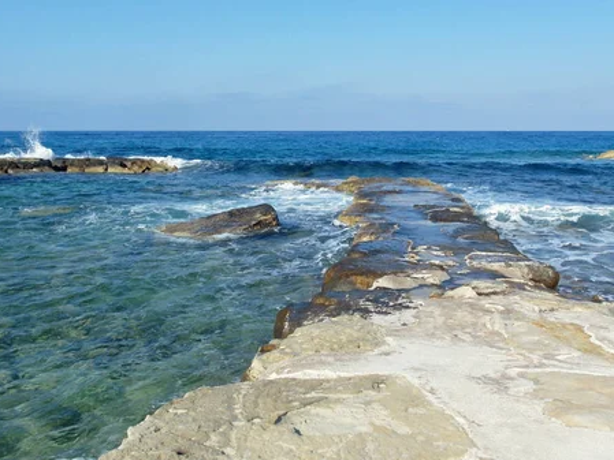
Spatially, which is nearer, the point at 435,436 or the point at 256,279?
the point at 435,436

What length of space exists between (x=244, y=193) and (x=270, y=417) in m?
19.7

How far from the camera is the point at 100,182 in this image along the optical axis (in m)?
26.3

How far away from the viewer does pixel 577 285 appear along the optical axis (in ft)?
31.9

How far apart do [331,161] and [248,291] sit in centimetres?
2804

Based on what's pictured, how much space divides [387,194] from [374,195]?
1.37 feet

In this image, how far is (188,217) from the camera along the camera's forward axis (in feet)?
54.7

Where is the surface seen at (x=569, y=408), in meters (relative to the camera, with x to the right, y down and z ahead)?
(1.67, 1.14, 3.84)

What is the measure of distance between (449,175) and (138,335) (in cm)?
2671

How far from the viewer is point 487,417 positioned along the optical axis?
3.76 m

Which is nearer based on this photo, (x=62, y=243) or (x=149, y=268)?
(x=149, y=268)

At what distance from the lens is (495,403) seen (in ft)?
13.0

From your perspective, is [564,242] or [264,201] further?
[264,201]

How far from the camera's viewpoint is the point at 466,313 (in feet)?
20.0

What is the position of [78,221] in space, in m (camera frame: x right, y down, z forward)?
(-6.00, -0.22, 15.75)

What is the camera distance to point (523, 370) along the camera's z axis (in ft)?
15.0

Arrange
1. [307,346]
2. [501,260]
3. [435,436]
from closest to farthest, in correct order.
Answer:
[435,436] < [307,346] < [501,260]

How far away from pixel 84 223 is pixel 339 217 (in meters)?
6.62

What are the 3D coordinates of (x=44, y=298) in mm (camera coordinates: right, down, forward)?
(-3880, 1010, 8861)

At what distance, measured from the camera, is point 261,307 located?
857 cm

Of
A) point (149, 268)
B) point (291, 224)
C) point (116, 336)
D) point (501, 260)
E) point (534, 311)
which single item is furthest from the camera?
point (291, 224)

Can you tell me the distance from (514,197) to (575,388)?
18548 mm

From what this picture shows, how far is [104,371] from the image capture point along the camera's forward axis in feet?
20.8
